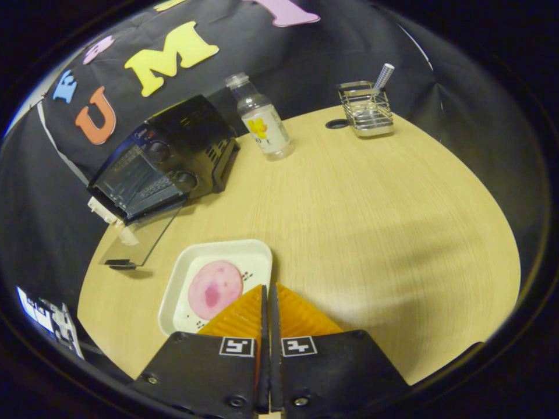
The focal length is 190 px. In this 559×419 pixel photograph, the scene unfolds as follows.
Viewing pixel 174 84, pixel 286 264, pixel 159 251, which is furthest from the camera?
pixel 174 84

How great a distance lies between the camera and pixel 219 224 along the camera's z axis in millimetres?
269

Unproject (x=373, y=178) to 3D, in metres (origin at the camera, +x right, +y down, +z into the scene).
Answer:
(0.119, -0.044, 0.211)

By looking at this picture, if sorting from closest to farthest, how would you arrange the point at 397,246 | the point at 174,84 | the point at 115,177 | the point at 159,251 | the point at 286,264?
the point at 397,246 → the point at 286,264 → the point at 159,251 → the point at 115,177 → the point at 174,84

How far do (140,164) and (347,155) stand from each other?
58.8 centimetres

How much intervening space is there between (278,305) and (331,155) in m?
0.257

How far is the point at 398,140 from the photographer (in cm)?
24.1

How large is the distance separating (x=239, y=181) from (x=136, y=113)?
0.606m

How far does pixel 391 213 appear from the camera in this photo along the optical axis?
16.9cm

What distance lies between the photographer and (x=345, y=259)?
6.20 inches

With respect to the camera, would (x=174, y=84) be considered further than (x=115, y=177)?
Yes

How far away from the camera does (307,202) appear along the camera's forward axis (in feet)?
0.750

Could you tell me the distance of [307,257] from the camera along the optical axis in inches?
6.89

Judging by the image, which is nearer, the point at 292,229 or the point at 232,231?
the point at 292,229

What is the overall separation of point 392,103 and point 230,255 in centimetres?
70.7

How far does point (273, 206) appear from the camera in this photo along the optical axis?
0.811 feet

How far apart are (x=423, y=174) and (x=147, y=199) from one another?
1.899 ft

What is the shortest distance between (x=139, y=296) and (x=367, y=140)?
495mm

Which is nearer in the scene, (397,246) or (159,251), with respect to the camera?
(397,246)

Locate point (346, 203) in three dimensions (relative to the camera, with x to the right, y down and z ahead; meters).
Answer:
(0.076, -0.007, 0.202)

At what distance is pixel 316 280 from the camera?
0.155 meters

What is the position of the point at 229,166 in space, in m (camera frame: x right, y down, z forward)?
(-0.112, -0.111, 0.398)

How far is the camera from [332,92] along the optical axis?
475 millimetres
